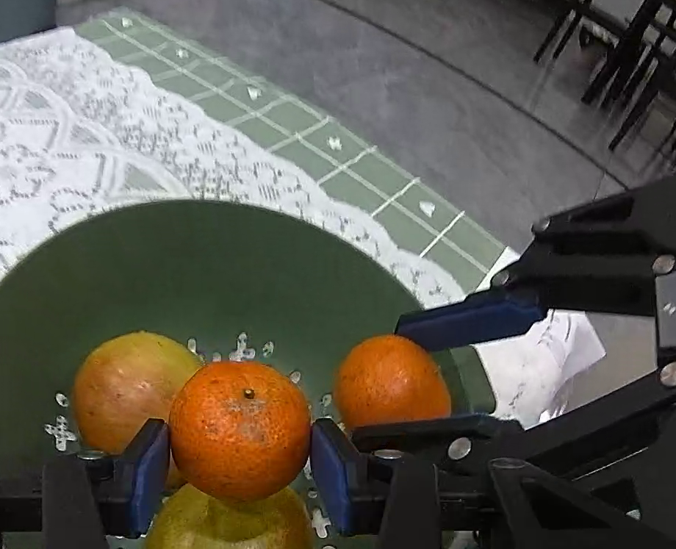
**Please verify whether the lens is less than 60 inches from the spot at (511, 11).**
nope

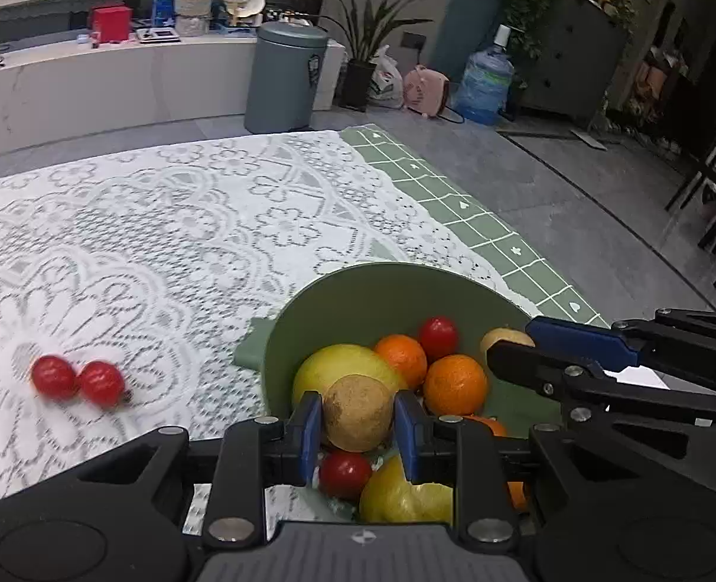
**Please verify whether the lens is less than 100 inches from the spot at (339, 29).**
yep

